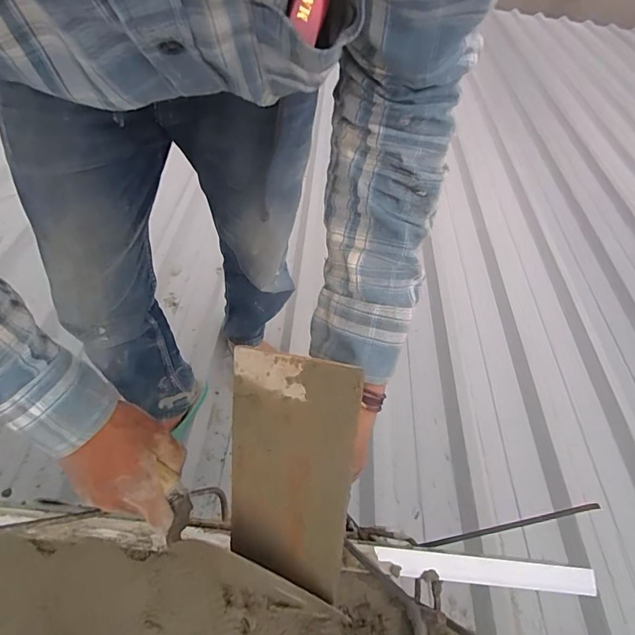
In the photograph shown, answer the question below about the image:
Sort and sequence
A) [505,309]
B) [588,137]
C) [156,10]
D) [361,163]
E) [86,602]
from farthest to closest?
[588,137] > [505,309] > [86,602] > [361,163] > [156,10]

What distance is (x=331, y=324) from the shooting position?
32.2cm

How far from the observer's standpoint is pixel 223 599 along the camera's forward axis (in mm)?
421

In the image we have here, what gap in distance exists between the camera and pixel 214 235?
131.9 cm

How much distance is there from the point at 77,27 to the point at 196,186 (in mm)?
1192

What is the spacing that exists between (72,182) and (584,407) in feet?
4.057

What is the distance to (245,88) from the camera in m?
0.257

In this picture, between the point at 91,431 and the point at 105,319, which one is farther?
the point at 105,319

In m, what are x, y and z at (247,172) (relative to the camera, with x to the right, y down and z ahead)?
(-0.087, -0.180, 0.520)

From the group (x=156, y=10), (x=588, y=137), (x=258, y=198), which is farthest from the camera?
(x=588, y=137)

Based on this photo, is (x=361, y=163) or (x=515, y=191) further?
(x=515, y=191)

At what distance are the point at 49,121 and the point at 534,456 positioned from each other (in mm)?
1127

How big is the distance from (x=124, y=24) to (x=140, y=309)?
0.450 metres

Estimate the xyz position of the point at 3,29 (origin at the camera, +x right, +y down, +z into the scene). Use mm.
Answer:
(-157, -144, 209)

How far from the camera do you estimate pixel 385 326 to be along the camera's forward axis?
30.8 centimetres

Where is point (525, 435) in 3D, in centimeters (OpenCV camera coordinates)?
(52.3, 29.5, 105.2)

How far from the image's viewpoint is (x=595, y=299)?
139.3cm

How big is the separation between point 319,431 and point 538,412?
0.992 metres

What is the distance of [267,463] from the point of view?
0.316 m

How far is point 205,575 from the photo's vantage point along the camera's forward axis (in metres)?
0.428

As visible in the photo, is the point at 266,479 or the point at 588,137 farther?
the point at 588,137

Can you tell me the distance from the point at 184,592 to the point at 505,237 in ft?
5.077

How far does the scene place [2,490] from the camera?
81.7cm
